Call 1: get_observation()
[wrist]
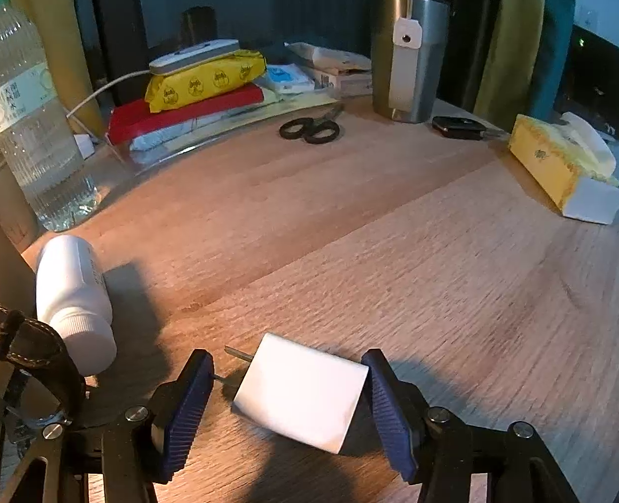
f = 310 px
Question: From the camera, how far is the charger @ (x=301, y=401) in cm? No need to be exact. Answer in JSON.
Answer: {"value_cm": 10}

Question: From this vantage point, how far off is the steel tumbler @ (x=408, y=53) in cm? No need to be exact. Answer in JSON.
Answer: {"value_cm": 25}

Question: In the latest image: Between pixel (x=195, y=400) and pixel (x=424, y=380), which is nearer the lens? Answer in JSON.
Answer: {"value": "pixel (x=195, y=400)"}

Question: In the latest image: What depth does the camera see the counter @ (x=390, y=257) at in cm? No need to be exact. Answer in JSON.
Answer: {"value_cm": 17}

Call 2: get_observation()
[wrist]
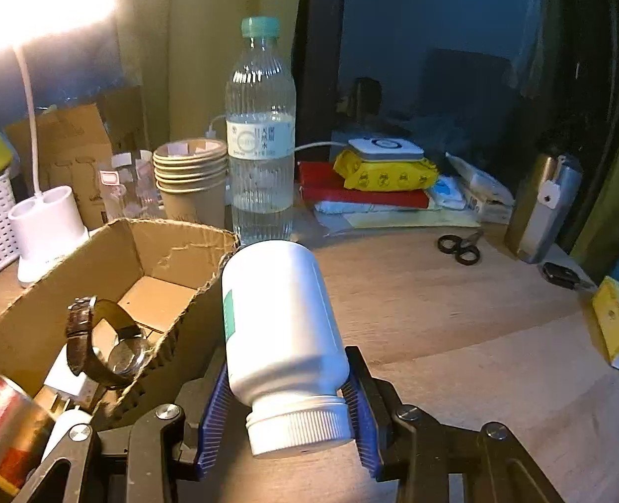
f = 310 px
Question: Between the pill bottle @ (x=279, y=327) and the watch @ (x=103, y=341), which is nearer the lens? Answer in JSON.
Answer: {"value": "pill bottle"}

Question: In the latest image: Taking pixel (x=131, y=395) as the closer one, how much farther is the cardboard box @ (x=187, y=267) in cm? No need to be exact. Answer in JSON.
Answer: {"value_cm": 14}

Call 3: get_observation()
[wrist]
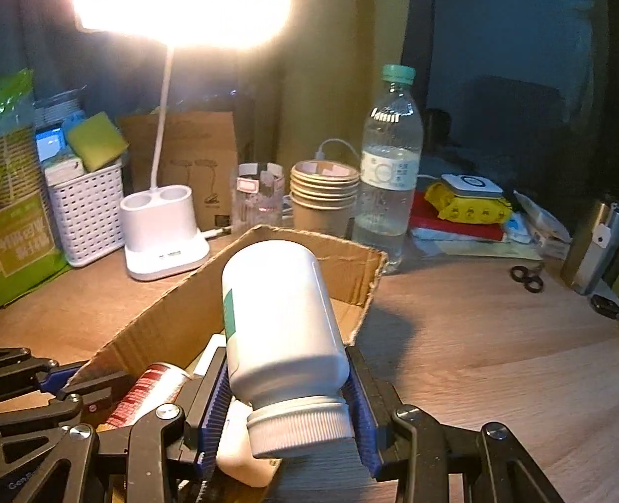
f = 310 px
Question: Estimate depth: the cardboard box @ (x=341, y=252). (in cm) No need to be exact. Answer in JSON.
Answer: {"value_cm": 28}

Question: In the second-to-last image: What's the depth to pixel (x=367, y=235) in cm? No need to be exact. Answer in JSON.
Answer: {"value_cm": 37}

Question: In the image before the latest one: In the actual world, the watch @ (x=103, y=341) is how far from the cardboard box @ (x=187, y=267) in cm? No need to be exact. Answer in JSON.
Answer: {"value_cm": 10}

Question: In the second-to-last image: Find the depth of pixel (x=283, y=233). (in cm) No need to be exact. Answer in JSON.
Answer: {"value_cm": 32}

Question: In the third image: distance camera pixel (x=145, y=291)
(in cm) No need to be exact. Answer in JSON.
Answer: {"value_cm": 30}

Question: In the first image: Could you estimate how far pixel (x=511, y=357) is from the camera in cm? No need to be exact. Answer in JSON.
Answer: {"value_cm": 13}

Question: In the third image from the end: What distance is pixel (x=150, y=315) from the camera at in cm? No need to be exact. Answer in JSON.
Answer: {"value_cm": 15}

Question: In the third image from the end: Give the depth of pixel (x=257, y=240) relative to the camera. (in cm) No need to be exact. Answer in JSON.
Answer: {"value_cm": 19}

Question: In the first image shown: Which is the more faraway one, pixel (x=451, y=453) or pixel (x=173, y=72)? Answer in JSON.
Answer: {"value": "pixel (x=173, y=72)"}

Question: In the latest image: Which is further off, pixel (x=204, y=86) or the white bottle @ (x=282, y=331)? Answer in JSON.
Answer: {"value": "pixel (x=204, y=86)"}

